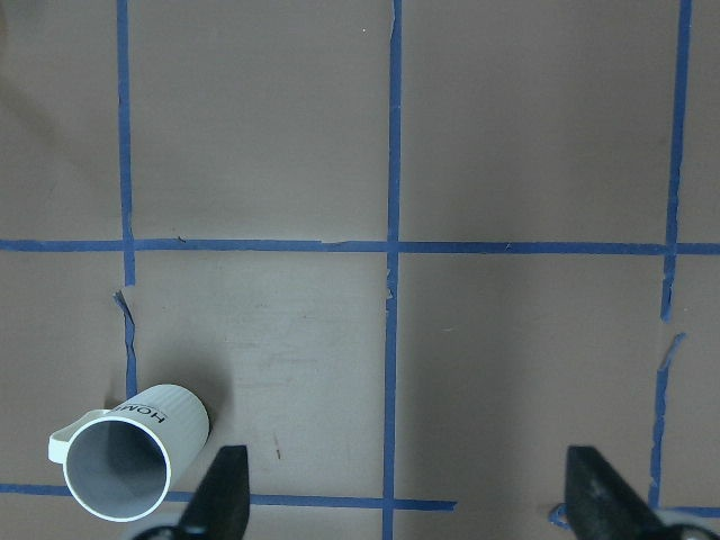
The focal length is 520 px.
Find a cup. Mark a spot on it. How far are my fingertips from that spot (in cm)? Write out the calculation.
Where the fingertips would meet: at (403, 459), depth ≈ 16.0 cm
Cup: at (124, 456), depth ≈ 44.8 cm
Forward = object depth − fingertip depth = 44.8 − 16.0 = 28.8 cm
Right of the fingertips ≈ -21.8 cm
Down from the fingertips ≈ 10.1 cm
Straight-line distance = √(forward² + right² + down²) = √(28.8² + (-21.8)² + 10.1²) = 37.5 cm
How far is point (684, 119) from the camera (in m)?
0.441
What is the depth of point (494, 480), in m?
0.477
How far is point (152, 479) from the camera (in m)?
0.442
